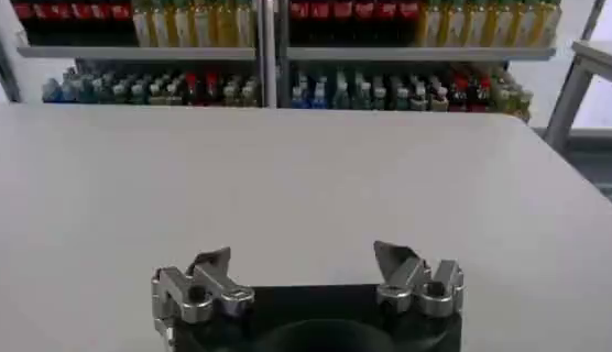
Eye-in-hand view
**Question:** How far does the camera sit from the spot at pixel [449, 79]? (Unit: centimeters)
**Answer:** It's 137.7 centimeters away.

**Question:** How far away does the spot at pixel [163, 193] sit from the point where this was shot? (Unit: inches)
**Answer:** Depth: 16.5 inches.

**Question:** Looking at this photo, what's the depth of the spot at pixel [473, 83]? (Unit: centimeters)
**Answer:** It's 132.2 centimeters away.

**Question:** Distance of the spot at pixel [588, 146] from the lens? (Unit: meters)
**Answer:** Close to 2.121 meters.

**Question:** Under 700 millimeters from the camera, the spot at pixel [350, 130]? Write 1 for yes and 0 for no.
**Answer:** 1

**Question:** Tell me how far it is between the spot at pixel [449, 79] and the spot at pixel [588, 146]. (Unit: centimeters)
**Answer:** Looks like 133.0 centimeters.

